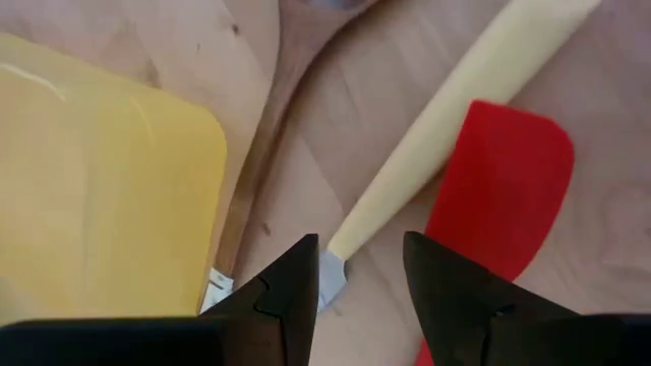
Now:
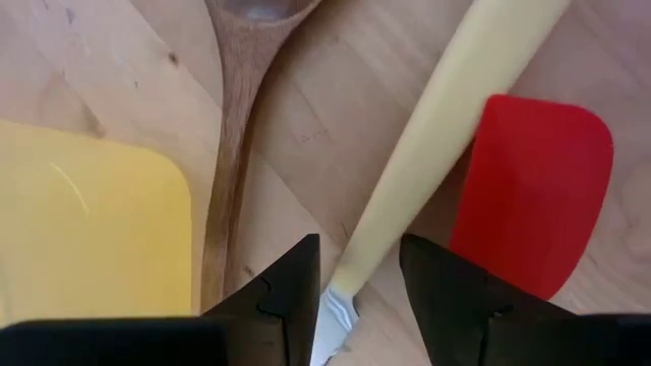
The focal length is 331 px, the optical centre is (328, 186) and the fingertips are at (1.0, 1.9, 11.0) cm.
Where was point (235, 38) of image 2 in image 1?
[296, 19]
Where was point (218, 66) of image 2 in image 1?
[276, 42]
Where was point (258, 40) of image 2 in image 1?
[316, 25]
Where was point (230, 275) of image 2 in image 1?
[249, 227]
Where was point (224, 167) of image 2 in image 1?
[264, 132]
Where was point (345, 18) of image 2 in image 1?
[393, 22]
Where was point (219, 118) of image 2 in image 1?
[267, 88]
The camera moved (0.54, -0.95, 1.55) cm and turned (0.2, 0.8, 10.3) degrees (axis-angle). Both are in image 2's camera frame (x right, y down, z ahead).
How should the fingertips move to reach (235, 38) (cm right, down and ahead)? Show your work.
In image 1: (296, 19)
Lens distortion: small
With the camera's turn undone = (296, 19) rotated by (-0.2, -0.8, -10.3) degrees = (262, 29)
Shift in x = 262 − 235 = 27 px
Pixels from centre = 262 − 328 = -66 px
Depth = (focal length × move right − pixels from centre × move ahead) / shift = (331 × 0.54 − (-66) × 1.55) / 27 = (178.74 − (-102.3)) / 27 = 281.04 / 27 = 10.4 cm
Right of the camera = (x − centre x) × depth / focal length = (235 − 328) × 10.4 / 331 = -2.9 cm
Down from the camera = (y − centre y) × depth / focal length = (38 − 186) × 10.4 / 331 = -4.7 cm
From the fingertips = (right, down, depth) − fingertips = (-2.9, -4.7, 10.4) − (1.0, 1.9, 11.0) = (-3.9, -6.6, -0.6) cm
Between the fingers? no
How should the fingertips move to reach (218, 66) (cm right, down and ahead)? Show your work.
In image 1: (276, 42)
Lens distortion: small
With the camera's turn undone = (276, 42) rotated by (-0.2, -0.8, -10.3) degrees = (246, 55)
Shift in x = 246 − 218 = 28 px
Pixels from centre = 246 − 328 = -82 px
Depth = (focal length × move right − pixels from centre × move ahead) / shift = (331 × 0.54 − (-82) × 1.55) / 28 = (178.74 − (-127.1)) / 28 = 305.84 / 28 = 10.9 cm
Right of the camera = (x − centre x) × depth / focal length = (218 − 328) × 10.9 / 331 = -3.6 cm
Down from the camera = (y − centre y) × depth / focal length = (66 − 186) × 10.9 / 331 = -4.0 cm
From the fingertips = (right, down, depth) − fingertips = (-3.6, -4.0, 10.9) − (1.0, 1.9, 11.0) = (-4.6, -5.9, -0.1) cm
Between the fingers? no
